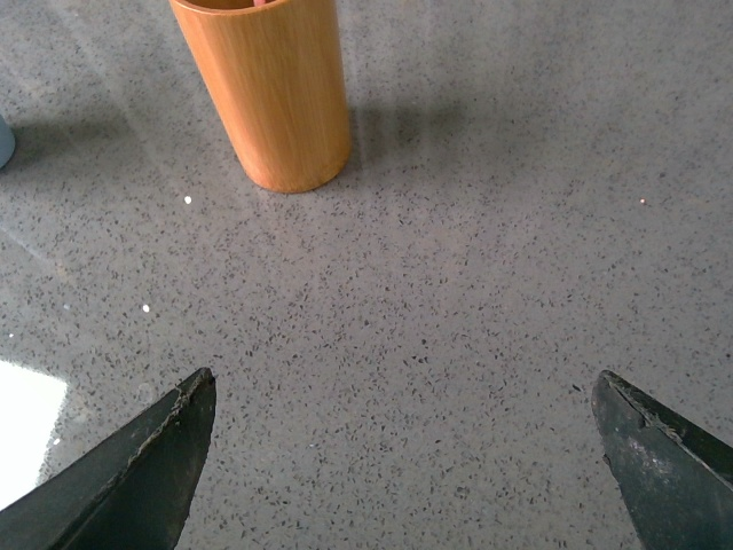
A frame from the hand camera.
Question: What is the true 3D distance from the surface at x=400, y=273 to the surface at x=321, y=287?
Answer: I'd say 0.049m.

Question: Guess how far the surface at x=719, y=206 is from the lens.
Answer: Its depth is about 0.294m.

Question: farther from camera: the surface at x=321, y=287 than the surface at x=331, y=473? Return a boolean.
Answer: true

Question: In this image, which is closer: the surface at x=40, y=272 or the surface at x=181, y=70?
Answer: The surface at x=40, y=272, by the look of it.

Question: Estimate the real-world distance between the surface at x=181, y=70 and the surface at x=40, y=272.
Answer: That's roughly 0.196m.

